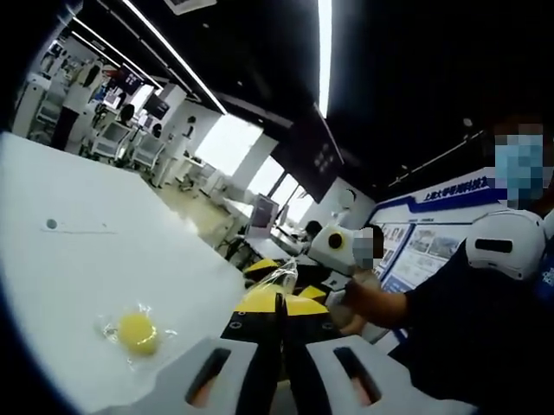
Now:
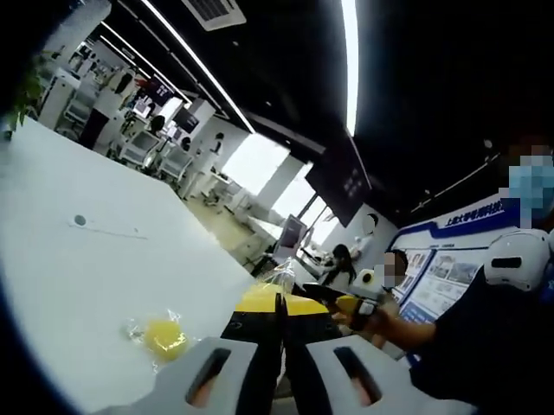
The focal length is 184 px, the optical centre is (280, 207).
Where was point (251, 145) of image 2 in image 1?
[223, 127]
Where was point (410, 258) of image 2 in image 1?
[389, 232]
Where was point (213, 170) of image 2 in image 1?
[186, 154]
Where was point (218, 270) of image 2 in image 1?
[190, 256]
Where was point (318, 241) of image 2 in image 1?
[295, 219]
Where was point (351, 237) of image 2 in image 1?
[327, 213]
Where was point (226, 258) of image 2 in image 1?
[198, 244]
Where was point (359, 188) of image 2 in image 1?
[331, 163]
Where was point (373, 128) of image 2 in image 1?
[347, 104]
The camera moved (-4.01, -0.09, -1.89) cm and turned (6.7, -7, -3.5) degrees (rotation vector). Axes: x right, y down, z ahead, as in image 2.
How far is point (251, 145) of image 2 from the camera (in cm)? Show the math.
Match in image 1: (223, 127)
Lens distortion: too large to triangulate
Depth: about 563.3 cm
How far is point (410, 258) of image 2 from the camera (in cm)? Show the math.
Match in image 1: (389, 232)
Lens distortion: too large to triangulate
Depth: about 241.3 cm
